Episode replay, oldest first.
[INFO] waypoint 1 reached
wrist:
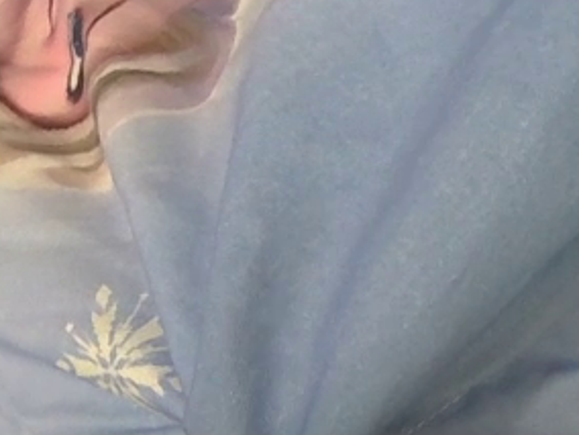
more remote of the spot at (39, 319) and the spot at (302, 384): The spot at (39, 319).
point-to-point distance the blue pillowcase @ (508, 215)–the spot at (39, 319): 9 centimetres.
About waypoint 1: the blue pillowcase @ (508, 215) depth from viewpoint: 11 centimetres.
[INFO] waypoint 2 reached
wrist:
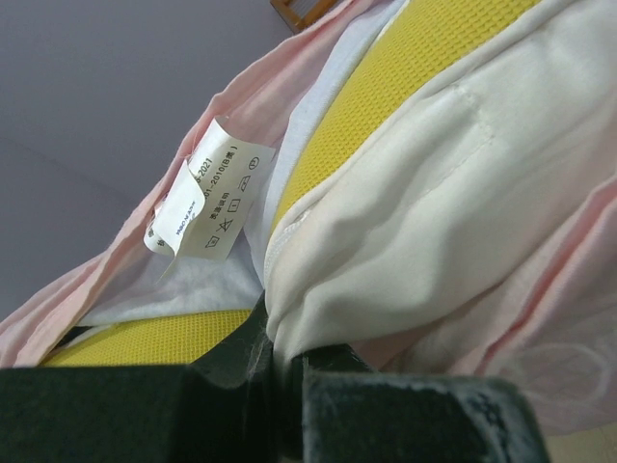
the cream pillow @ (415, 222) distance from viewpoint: 8 centimetres.
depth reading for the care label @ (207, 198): 12 centimetres.
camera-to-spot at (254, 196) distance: 12 centimetres.
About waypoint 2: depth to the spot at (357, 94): 9 centimetres.
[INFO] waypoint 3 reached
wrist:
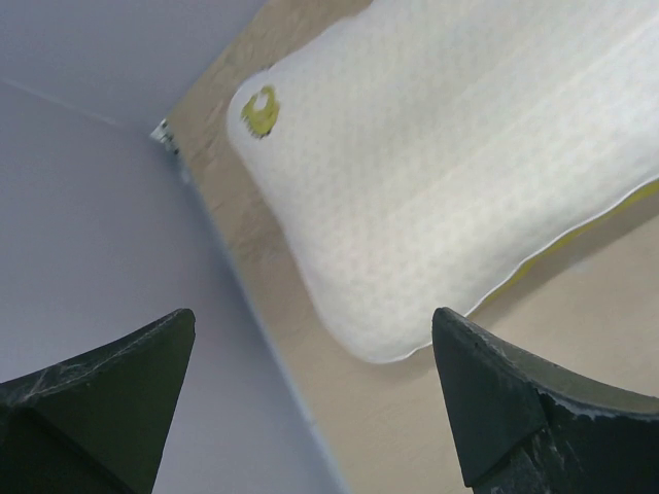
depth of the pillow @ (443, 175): 35 centimetres.
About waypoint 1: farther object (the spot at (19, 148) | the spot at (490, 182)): The spot at (19, 148).
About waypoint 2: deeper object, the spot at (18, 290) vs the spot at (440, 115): The spot at (18, 290).
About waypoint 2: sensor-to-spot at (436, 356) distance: 10 centimetres.
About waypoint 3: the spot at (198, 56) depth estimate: 60 centimetres.
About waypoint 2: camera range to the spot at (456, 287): 9 centimetres.
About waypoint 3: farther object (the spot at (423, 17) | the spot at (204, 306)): The spot at (204, 306).
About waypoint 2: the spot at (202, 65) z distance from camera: 59 centimetres.
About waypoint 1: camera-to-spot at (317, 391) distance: 11 centimetres.
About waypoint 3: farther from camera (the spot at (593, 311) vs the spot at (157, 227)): The spot at (157, 227).
